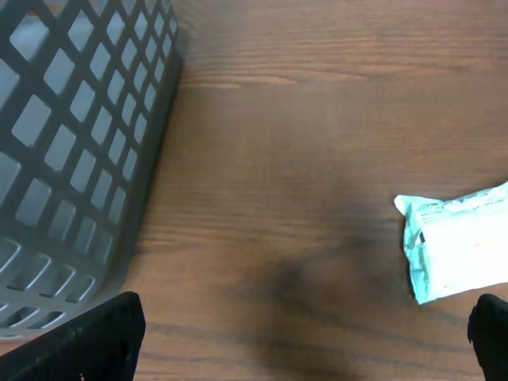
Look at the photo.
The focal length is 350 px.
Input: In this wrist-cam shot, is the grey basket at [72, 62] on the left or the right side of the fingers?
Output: The answer is left.
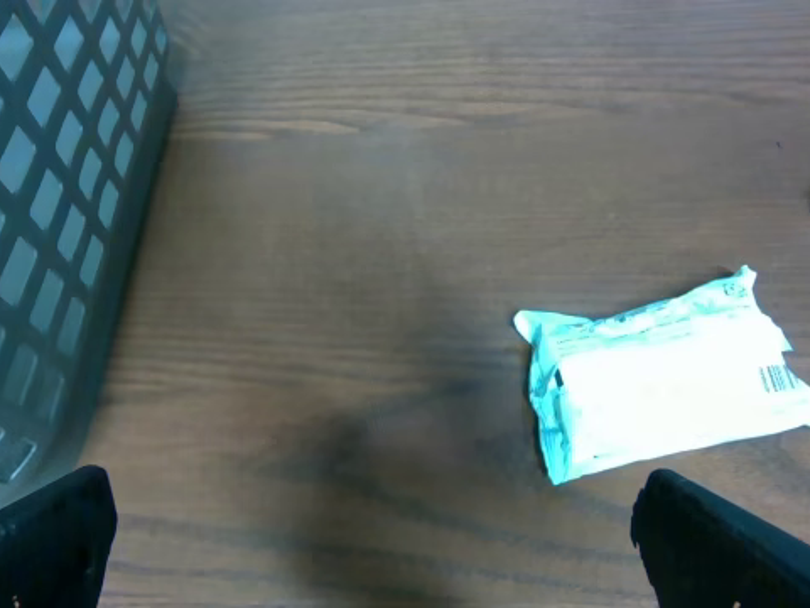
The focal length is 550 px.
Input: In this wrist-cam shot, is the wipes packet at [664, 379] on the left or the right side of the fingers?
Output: The answer is right.
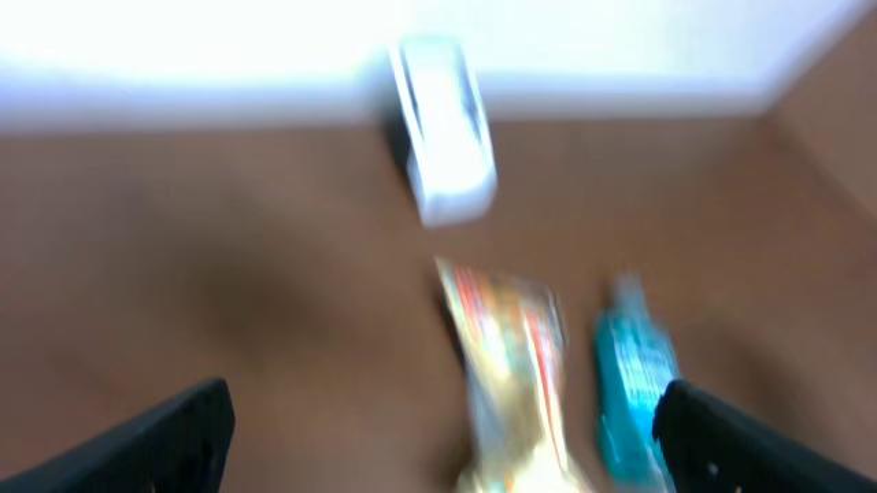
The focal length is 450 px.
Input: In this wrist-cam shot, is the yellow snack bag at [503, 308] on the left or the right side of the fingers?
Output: The answer is right.
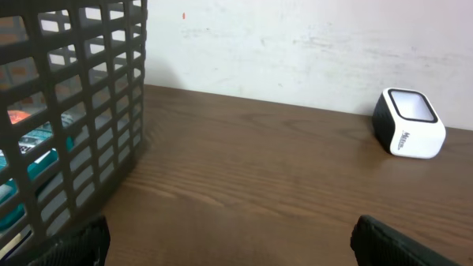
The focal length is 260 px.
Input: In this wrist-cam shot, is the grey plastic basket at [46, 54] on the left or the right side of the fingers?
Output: The answer is left.
